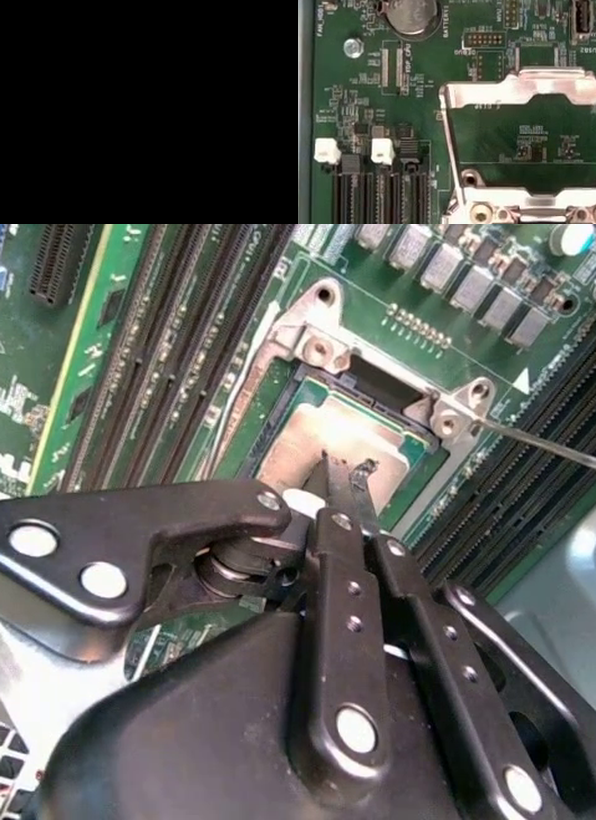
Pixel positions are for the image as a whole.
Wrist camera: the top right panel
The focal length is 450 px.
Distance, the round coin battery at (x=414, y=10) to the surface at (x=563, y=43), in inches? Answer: Approximately 2.3 in.
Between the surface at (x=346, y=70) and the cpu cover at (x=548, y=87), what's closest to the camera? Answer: The cpu cover at (x=548, y=87).
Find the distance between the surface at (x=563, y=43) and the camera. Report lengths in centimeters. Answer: Approximately 17.1 cm.
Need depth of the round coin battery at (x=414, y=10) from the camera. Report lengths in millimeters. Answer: Approximately 176 mm.
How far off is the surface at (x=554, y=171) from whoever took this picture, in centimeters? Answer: Approximately 16.8 cm.
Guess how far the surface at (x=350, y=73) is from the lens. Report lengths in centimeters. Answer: Approximately 18.5 cm.
